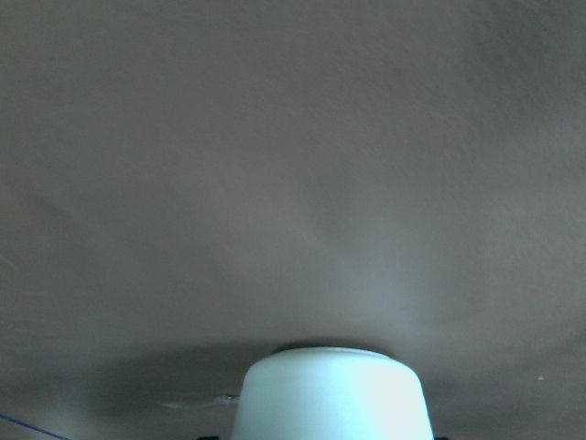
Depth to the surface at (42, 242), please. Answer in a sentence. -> The distance from the camera to the surface at (42, 242) is 95 millimetres.
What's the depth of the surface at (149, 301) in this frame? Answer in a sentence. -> In this image, the depth of the surface at (149, 301) is roughly 115 millimetres.
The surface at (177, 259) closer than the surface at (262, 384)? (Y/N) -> Y.
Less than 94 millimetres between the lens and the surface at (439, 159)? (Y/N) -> Y.
